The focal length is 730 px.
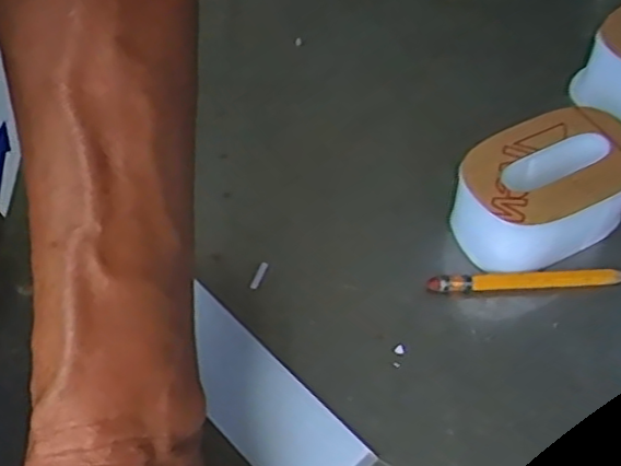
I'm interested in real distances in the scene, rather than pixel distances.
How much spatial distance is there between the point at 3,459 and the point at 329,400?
0.139 meters

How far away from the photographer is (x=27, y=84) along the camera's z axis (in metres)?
0.225

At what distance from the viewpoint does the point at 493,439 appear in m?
0.301

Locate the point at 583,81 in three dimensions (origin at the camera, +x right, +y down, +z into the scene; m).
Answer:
(0.153, -0.085, 0.415)

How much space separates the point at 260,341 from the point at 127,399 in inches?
4.09

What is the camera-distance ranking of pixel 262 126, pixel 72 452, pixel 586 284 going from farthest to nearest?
1. pixel 262 126
2. pixel 586 284
3. pixel 72 452

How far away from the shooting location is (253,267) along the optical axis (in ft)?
1.150

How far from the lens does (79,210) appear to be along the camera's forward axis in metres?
0.222

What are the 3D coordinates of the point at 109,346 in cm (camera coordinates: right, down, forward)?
(-6.2, 3.5, 22.3)

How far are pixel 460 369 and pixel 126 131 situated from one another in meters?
0.181

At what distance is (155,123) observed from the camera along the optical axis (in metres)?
0.230

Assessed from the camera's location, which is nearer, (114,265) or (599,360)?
(114,265)

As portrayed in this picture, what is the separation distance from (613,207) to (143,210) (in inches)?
8.35

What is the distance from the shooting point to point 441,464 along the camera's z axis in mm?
294

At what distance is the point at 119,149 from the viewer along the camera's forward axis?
22.5 centimetres

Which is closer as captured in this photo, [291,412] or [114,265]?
[114,265]

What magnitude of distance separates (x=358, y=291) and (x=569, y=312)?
96 millimetres

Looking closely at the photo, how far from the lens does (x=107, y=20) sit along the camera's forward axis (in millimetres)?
219

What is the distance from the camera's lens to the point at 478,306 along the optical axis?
340 millimetres

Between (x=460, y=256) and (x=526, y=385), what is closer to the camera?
(x=526, y=385)

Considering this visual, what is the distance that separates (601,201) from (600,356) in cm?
6.7

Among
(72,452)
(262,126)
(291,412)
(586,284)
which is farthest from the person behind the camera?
(262,126)

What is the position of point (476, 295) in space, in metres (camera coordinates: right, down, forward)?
(0.077, 0.029, 0.342)
